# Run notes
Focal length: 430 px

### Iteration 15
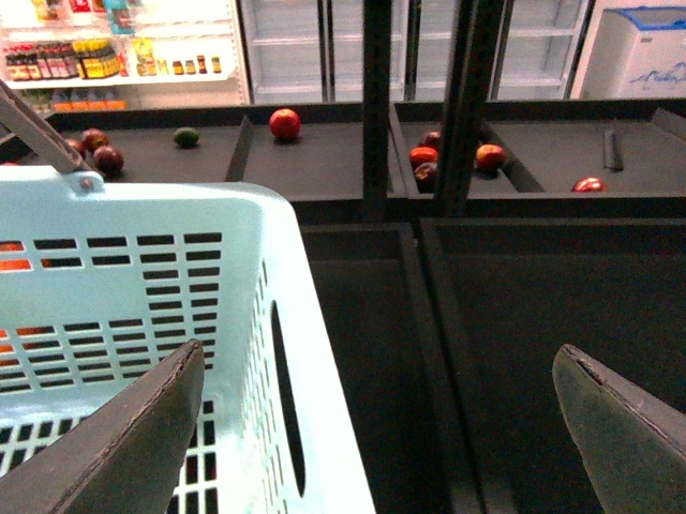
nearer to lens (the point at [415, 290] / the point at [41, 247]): the point at [41, 247]
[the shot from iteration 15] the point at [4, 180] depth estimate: 24.1 centimetres

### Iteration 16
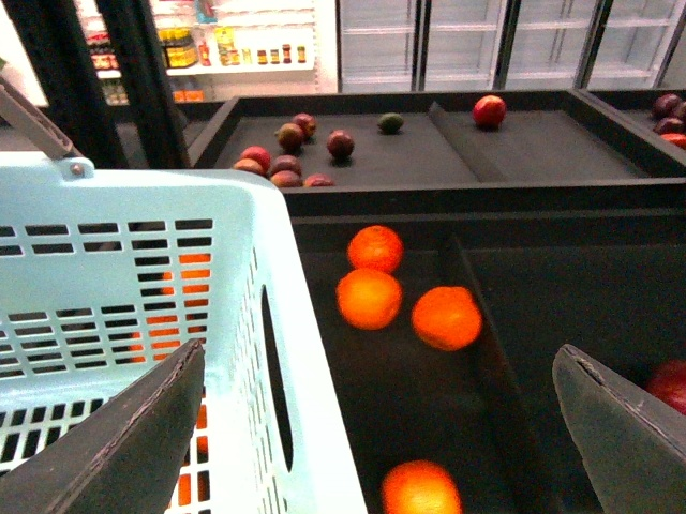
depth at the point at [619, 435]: 7.9 centimetres
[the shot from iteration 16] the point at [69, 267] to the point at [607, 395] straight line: 31.3 centimetres
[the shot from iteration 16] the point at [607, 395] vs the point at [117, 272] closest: the point at [607, 395]
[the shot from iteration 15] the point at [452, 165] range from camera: 75.7 centimetres
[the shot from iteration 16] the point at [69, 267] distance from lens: 28.6 centimetres
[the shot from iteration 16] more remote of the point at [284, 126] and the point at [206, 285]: the point at [284, 126]
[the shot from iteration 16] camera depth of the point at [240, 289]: 31.3 centimetres
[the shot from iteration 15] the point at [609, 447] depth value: 8.2 centimetres
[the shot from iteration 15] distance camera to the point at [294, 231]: 24.8 centimetres
